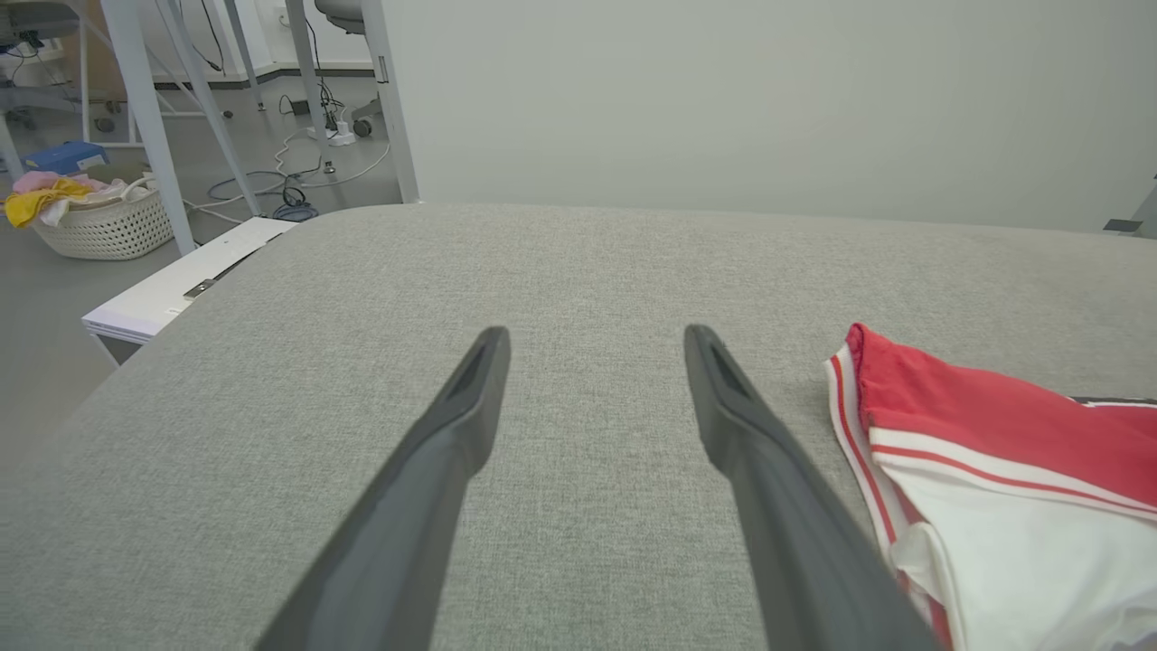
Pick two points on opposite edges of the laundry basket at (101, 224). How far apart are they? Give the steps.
Actual size ~ 12.9 cm
Edge pixels: (94, 205), (114, 260)
Size in the image = sqrt((114 - 94)**2 + (260 - 205)**2) = 59 px
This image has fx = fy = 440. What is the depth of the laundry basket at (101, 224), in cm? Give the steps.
Distance = focal length * actual size / size in the image = 440 * 12.9 / 59 = 96.2 cm
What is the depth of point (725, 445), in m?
0.079
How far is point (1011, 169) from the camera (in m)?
0.631
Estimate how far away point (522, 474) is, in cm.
21.0
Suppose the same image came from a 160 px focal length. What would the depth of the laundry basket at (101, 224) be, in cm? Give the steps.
Distance = focal length * actual size / size in the image = 160 * 12.9 / 59 = 35.0 cm
